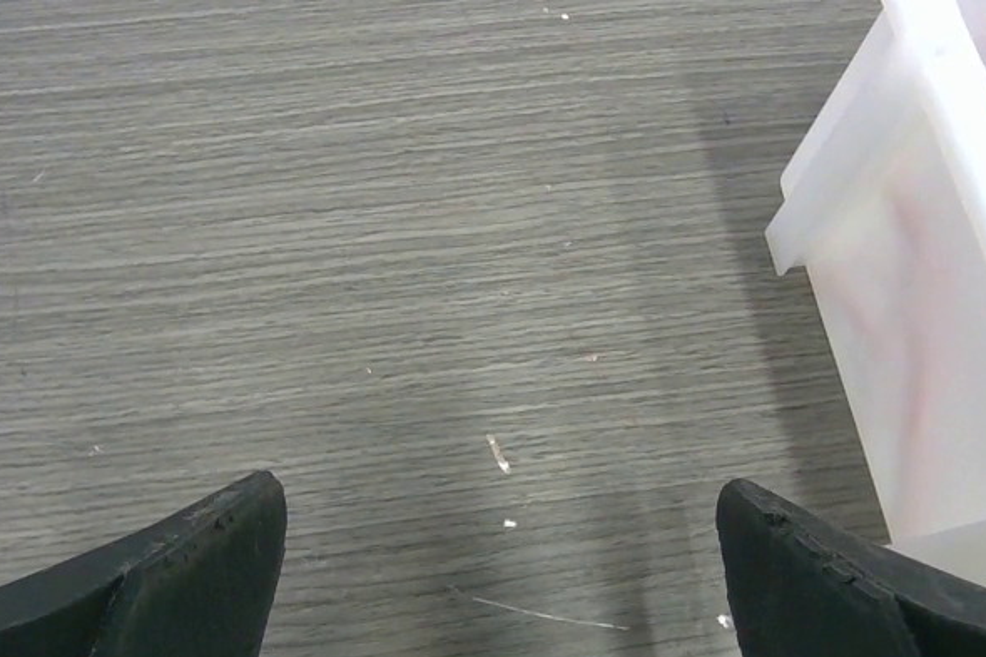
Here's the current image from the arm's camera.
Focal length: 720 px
**Question:** How far apart sideways are the gripper tips and the white plastic bin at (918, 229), and in what direction? (in m)
**Answer:** Roughly 0.084 meters to the right.

**Question:** Question for the scene: gripper goes 0.02 meters ahead in its facing direction — is the white plastic bin still beyond it?
**Answer:** yes

